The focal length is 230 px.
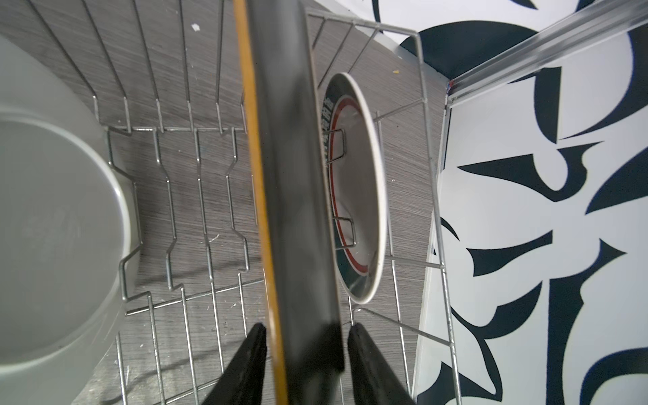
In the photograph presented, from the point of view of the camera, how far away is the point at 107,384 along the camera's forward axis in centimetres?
20.4

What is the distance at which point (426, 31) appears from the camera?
0.360 m

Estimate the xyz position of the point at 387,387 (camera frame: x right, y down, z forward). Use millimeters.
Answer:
(22, 47, 63)

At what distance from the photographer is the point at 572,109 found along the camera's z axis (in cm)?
30.3

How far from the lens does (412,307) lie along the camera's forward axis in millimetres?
358

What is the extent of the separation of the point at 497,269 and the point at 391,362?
1.245 ft

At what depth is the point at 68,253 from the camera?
12.3 centimetres

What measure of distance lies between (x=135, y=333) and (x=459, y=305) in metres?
0.449

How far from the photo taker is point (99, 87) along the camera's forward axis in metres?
0.207

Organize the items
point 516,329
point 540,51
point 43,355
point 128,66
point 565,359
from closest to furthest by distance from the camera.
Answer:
point 43,355 < point 128,66 < point 565,359 < point 516,329 < point 540,51

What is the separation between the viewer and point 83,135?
0.469ft

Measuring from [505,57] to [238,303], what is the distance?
1.715 feet

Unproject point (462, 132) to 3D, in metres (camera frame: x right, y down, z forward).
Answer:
(0.296, -0.132, 0.436)

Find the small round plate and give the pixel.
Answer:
[365,182]

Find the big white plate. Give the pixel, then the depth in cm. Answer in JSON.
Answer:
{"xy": [52, 210], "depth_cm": 11.7}

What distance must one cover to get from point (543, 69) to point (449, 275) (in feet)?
1.089

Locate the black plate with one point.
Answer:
(294, 176)

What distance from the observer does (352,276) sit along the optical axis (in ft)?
0.695

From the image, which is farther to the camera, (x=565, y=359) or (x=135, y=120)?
(x=565, y=359)

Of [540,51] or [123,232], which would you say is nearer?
[123,232]
